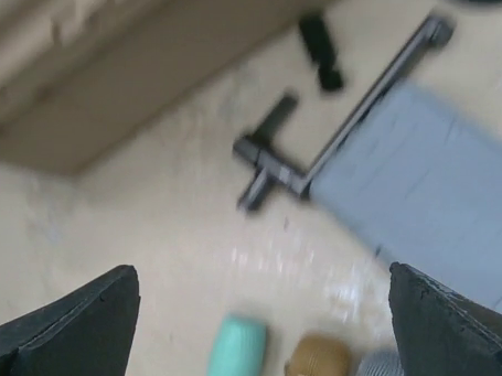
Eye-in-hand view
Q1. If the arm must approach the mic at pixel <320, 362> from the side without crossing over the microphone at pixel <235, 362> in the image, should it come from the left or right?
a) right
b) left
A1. a

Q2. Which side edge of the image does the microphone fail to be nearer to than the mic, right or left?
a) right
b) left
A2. a

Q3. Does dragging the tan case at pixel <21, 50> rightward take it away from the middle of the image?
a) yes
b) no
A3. b

